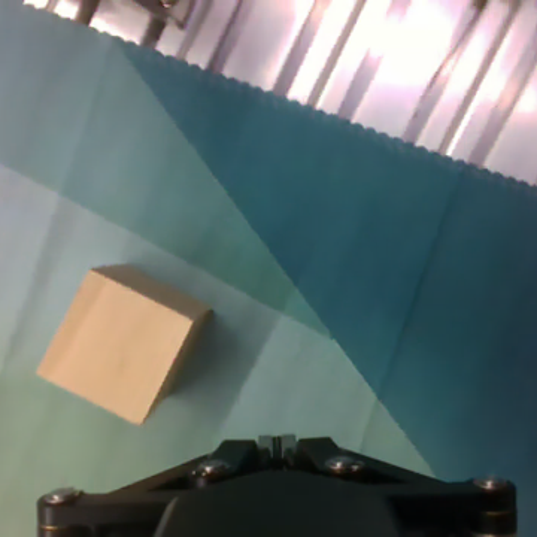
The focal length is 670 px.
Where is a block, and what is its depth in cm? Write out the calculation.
Position in the image: (124, 340)
Edges: (67, 311), (178, 369)
Size in pixels = sqrt((178 - 67)**2 + (369 - 311)**2) = 125 px
Physical size ~ 6.3 cm
Distance from the camera = focal length * physical size / size in pixels = 670 * 6.3 / 125 = 33.8 cm
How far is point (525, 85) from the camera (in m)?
0.388
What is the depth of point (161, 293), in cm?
36.5
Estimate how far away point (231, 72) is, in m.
0.391
